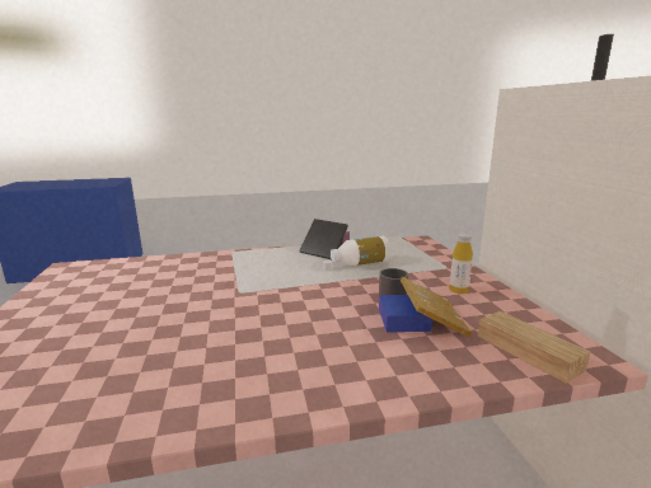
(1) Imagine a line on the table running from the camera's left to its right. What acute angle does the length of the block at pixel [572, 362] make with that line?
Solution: 58 degrees
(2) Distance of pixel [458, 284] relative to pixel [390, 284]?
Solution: 164 mm
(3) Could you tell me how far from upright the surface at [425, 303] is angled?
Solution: 62 degrees
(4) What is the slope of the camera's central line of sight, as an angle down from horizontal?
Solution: 18 degrees
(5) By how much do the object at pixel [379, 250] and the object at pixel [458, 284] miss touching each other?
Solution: 190 mm
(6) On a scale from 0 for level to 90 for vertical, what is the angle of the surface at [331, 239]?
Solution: 46 degrees
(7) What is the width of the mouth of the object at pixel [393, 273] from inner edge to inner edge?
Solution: 55 mm
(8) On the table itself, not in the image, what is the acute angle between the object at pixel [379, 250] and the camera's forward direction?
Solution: 70 degrees
